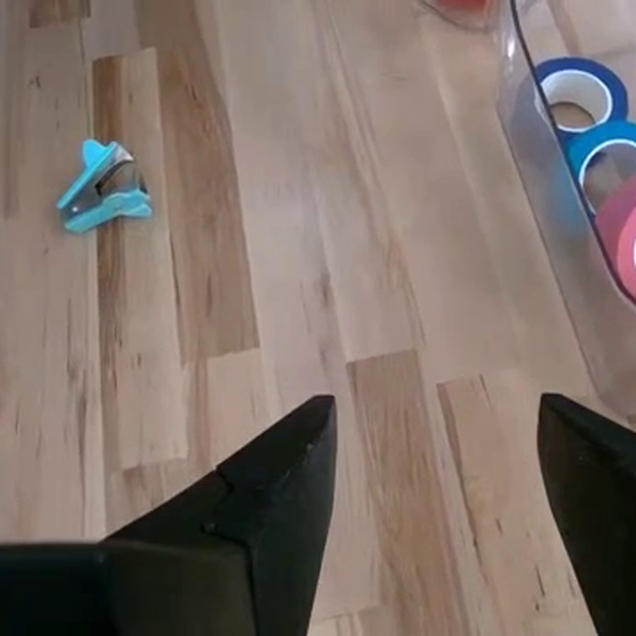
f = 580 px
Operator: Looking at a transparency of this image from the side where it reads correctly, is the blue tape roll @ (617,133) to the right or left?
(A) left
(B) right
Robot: (B) right
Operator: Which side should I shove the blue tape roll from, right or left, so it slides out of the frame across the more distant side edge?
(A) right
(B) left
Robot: (A) right
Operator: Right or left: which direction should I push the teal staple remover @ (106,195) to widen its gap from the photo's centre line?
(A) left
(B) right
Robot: (A) left
